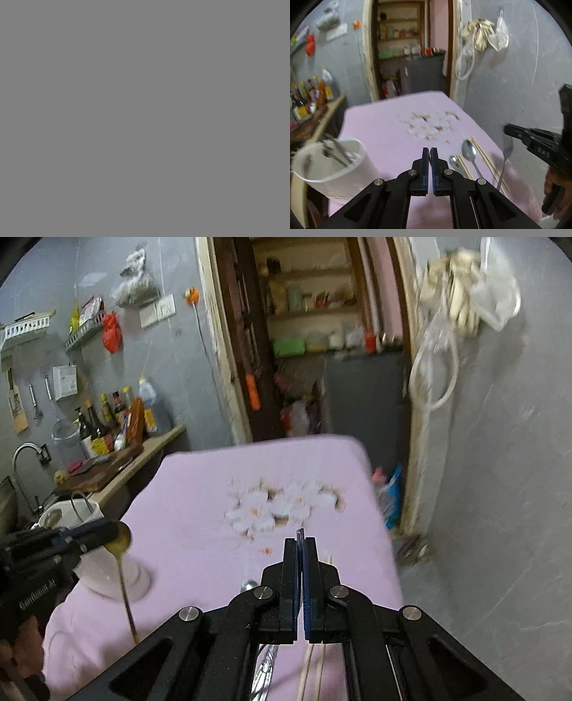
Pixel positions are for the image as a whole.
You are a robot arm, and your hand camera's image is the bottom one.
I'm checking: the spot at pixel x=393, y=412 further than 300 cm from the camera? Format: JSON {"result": false}
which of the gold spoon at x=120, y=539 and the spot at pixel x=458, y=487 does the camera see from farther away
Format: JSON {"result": "spot at pixel x=458, y=487"}
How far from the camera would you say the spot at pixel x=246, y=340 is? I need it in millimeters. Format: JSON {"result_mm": 1432}
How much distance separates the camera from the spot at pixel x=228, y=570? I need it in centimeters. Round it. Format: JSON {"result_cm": 26}
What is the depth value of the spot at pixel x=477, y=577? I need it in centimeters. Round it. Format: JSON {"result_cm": 54}
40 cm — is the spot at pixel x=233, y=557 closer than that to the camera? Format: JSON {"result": true}
